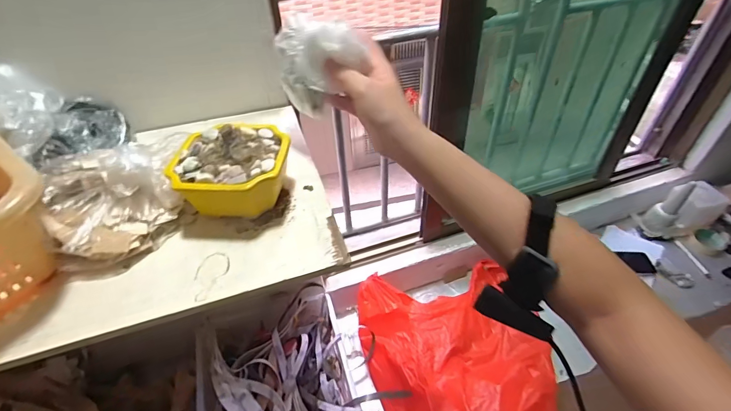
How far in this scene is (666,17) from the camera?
0.880 metres

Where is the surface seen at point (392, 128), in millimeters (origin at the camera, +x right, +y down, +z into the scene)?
(26, -76, 362)

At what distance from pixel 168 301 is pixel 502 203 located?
0.307 m

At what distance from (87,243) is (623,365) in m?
0.458

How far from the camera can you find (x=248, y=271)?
1.117ft

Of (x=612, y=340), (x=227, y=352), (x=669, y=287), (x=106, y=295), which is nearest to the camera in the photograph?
(x=612, y=340)

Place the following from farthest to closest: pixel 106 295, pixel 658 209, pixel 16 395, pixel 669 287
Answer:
pixel 658 209, pixel 669 287, pixel 16 395, pixel 106 295

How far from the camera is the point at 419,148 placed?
14.12 inches

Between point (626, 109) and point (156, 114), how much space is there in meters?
1.123

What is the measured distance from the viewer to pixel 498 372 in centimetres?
85.5

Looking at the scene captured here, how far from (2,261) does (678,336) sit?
0.508 meters

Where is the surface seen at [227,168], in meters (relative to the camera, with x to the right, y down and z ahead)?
(-0.130, -0.034, 0.348)

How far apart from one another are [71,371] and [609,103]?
1410mm

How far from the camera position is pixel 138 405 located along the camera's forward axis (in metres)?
0.767

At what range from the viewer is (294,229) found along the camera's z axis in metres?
0.374

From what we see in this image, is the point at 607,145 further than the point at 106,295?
Yes

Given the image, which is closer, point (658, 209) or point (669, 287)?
point (669, 287)

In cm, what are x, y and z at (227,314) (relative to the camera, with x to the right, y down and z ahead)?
(-29.9, 23.6, 79.8)

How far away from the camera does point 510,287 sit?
0.356m

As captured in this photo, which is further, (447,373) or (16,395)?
(447,373)

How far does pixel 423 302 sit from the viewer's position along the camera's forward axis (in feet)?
3.154

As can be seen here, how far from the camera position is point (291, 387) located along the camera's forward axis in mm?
706

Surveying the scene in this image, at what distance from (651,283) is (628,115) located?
465 millimetres
